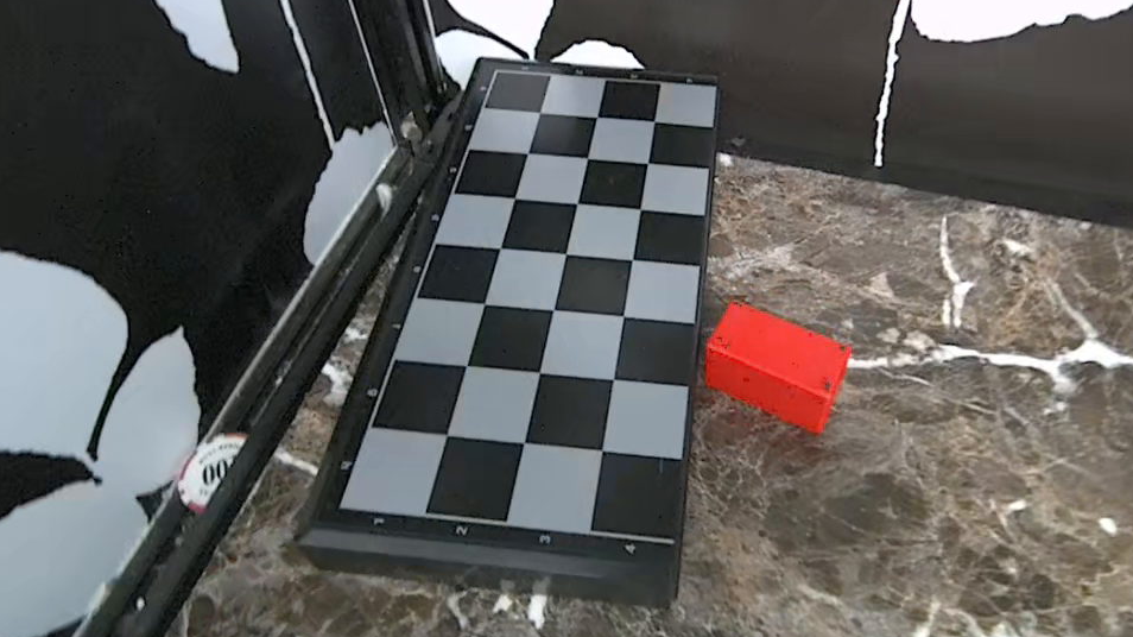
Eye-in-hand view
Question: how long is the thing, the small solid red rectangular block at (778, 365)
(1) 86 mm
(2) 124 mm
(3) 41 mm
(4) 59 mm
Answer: 4

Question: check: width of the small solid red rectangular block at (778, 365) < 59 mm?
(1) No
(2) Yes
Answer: 2

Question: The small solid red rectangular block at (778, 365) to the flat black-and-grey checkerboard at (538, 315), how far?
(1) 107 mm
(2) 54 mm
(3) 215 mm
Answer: 1

